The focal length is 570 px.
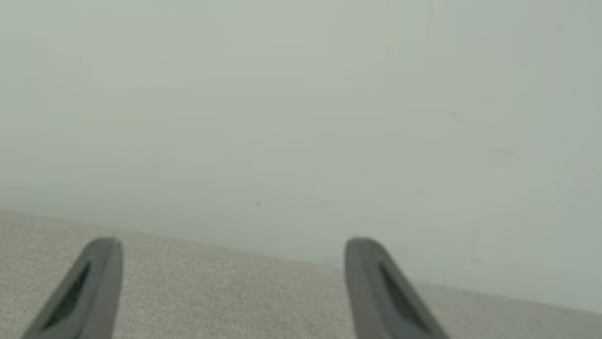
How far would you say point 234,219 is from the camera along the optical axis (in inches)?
24.77

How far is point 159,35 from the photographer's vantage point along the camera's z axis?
560 millimetres

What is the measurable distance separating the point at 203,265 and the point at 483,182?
325mm

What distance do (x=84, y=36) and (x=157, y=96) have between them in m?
0.093

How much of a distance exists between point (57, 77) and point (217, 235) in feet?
0.801

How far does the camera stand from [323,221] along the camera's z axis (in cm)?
62.8

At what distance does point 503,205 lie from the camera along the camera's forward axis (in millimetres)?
618

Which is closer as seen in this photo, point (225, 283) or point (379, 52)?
point (225, 283)

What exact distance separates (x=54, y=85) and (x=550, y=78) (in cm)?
49.4

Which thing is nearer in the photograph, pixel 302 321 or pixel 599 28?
pixel 302 321

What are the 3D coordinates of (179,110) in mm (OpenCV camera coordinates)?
(-128, -63, 587)

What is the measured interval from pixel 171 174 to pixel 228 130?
8.3 centimetres

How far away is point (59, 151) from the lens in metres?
0.604

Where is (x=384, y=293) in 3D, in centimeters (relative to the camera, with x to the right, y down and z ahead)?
(1.3, 2.0, 9.0)

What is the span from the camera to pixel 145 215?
2.067 ft

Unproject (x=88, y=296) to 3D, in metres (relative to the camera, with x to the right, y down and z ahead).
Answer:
(-0.034, 0.020, 0.086)

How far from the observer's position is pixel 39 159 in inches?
23.93

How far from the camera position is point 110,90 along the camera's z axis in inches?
22.83

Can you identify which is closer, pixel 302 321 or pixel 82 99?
pixel 302 321

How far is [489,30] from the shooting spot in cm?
55.8

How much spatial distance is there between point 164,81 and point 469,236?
36.5cm
